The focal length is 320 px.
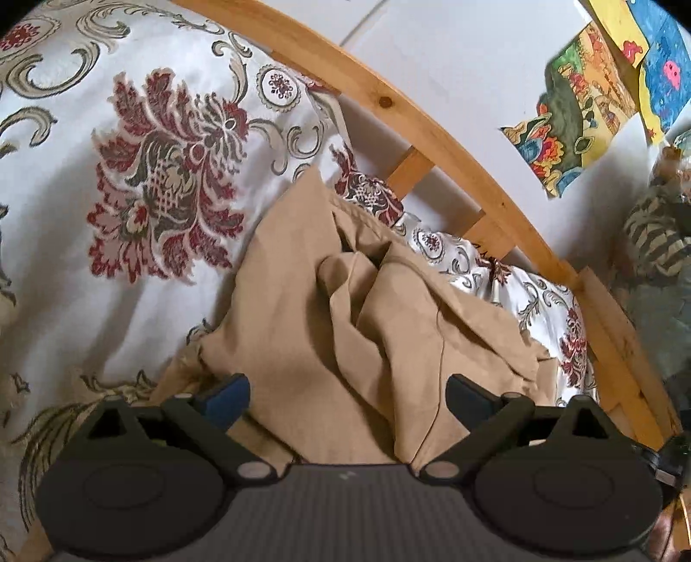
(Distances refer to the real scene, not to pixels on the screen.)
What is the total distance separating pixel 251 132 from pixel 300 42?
20.3cm

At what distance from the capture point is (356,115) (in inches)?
16.81

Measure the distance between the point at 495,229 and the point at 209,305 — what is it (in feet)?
1.772

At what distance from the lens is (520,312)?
50.9 cm

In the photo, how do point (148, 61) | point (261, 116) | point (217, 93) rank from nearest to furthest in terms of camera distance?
point (148, 61)
point (217, 93)
point (261, 116)

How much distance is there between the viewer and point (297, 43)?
327 millimetres

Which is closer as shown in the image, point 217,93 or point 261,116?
point 217,93

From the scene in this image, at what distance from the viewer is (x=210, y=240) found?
0.224 metres

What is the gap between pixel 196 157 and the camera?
0.679 ft

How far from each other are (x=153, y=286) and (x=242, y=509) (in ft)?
0.557

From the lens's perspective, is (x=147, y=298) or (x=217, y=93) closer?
(x=147, y=298)

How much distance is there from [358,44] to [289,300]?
1.393 feet

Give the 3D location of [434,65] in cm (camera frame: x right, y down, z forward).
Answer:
(14.1, -38.6, 41.3)

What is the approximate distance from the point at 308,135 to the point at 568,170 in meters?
0.580

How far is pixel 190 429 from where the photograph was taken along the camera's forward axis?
7.3cm

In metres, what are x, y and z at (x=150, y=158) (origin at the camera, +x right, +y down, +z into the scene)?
(-0.130, -0.092, 0.166)

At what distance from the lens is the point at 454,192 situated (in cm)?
52.8

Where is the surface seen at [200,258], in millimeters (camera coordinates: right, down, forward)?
(-106, -30, 211)

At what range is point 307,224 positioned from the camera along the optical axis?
0.973 ft

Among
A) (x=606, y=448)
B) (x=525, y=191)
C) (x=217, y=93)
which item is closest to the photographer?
(x=606, y=448)

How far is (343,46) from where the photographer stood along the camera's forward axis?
38.3cm

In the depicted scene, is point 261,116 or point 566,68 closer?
point 261,116

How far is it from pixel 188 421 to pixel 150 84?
222mm
